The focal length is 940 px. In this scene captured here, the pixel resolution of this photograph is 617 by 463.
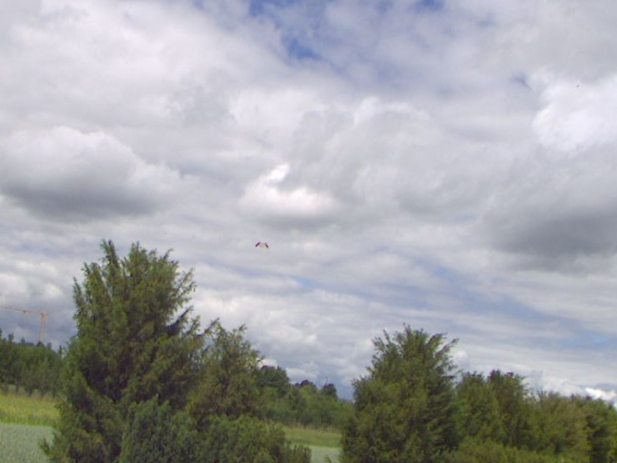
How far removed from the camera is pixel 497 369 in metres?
43.4

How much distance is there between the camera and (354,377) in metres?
30.4

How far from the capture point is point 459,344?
3373 centimetres

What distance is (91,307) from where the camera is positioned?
18450mm

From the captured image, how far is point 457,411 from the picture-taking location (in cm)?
3530

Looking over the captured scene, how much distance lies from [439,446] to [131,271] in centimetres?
1828

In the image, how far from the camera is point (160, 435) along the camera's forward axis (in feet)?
53.6

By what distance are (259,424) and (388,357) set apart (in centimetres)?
1346

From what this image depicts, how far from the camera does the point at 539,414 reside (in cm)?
4941

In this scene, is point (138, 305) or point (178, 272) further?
point (178, 272)

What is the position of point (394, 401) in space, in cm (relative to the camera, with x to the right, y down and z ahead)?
(272, 524, 3049)

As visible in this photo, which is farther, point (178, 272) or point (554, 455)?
point (554, 455)

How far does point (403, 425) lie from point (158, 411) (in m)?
15.3

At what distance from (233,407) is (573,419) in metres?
34.5

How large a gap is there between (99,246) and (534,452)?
106 ft

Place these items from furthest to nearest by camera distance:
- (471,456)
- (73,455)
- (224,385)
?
1. (471,456)
2. (224,385)
3. (73,455)

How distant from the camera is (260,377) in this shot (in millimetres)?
22645

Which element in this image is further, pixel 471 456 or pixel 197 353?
pixel 471 456

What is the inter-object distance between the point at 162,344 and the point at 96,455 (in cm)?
250

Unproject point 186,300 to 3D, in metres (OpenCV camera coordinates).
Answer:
(-2.57, 1.36, 19.79)

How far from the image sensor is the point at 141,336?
18726 mm

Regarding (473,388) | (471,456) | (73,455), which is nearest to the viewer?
(73,455)

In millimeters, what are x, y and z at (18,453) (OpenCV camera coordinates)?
(-6918, 5057, 21431)
